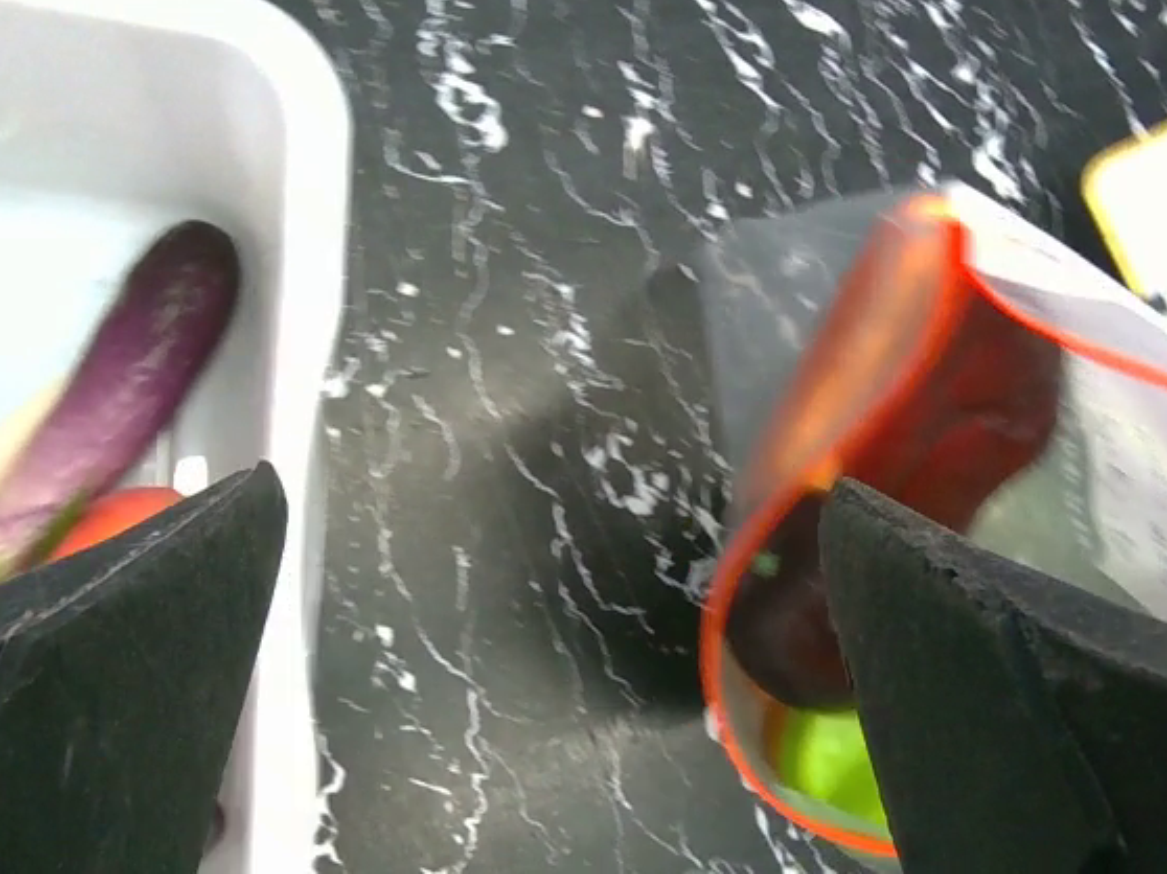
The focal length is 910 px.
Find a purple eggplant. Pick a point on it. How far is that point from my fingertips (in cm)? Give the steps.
Where the fingertips would meet: pixel (546, 495), depth ≈ 14.9 cm
Purple eggplant: pixel (159, 331), depth ≈ 34.1 cm
Forward = object depth - fingertip depth = 34.1 - 14.9 = 19.2 cm
Right of the fingertips ≈ -14.9 cm
Down from the fingertips ≈ -3.7 cm
Total distance = sqrt(forward^2 + right^2 + down^2) = sqrt(19.2^2 + (-14.9)^2 + (-3.7)^2) = 24.6 cm
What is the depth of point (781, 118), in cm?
49.6
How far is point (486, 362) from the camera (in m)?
0.421
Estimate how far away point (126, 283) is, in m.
0.346
